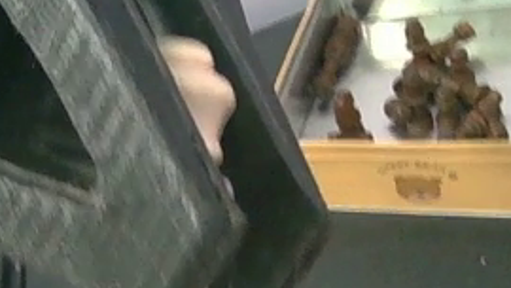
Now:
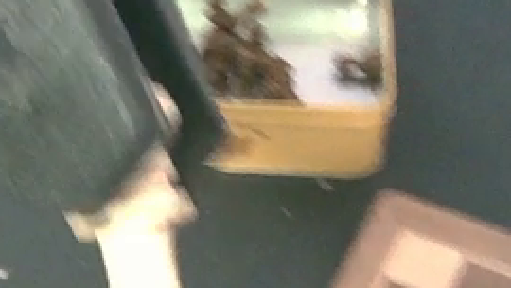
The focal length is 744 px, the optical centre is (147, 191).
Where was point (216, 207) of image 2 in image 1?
[402, 254]
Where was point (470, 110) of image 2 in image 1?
out of view
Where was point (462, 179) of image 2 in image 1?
out of view
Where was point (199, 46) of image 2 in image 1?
[395, 80]
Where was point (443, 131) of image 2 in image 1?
out of view
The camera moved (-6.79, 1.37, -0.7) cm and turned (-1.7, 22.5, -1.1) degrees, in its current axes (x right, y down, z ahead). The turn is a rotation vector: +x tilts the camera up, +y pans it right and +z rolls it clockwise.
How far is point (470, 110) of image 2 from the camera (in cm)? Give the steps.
Match in image 1: out of view, so can't triangulate
Depth by eye ≈ 47.4 cm
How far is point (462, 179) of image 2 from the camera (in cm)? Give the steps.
Match in image 1: out of view, so can't triangulate
Depth by eye ≈ 43.9 cm
